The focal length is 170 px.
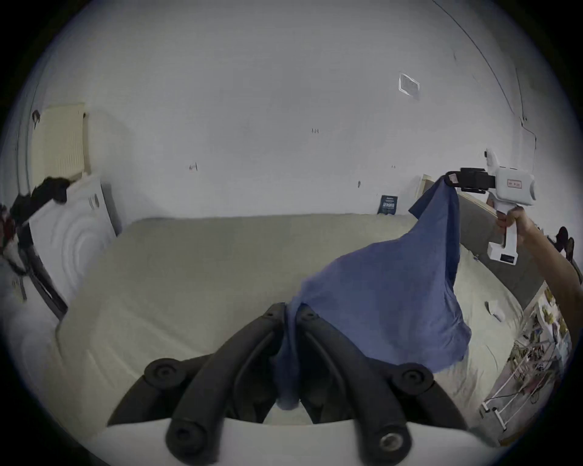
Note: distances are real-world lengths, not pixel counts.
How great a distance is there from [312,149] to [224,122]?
0.482 metres

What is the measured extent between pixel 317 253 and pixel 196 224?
59.0cm

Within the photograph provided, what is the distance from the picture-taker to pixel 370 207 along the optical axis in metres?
1.140

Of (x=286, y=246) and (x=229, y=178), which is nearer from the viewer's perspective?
(x=286, y=246)

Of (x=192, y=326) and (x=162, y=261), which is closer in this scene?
(x=192, y=326)

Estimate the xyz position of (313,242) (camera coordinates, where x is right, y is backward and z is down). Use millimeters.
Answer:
(90, -715, 38)

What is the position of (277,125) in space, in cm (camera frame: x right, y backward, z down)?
(-7.3, -75.8, -54.5)

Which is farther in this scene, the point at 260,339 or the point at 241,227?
the point at 241,227

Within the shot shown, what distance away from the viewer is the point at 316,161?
89.7 cm

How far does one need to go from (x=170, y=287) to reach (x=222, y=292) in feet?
0.553

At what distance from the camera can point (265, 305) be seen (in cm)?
42.6

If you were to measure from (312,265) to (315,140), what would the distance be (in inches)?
26.03

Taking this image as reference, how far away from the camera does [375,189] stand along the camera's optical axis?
3.530 ft

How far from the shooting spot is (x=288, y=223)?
86.1 centimetres

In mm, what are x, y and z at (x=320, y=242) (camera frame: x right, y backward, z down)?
(121, -725, 36)

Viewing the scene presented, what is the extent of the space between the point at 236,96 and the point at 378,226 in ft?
3.397

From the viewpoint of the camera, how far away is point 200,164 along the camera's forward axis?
76.6 centimetres

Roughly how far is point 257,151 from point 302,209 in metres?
0.426

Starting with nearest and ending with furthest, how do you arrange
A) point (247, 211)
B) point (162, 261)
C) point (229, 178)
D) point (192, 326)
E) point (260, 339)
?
point (260, 339), point (192, 326), point (162, 261), point (229, 178), point (247, 211)

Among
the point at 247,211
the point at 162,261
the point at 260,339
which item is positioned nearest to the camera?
the point at 260,339

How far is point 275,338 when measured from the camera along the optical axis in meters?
0.079

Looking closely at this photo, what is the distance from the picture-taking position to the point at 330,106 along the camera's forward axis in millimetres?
751

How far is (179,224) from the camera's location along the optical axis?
754mm
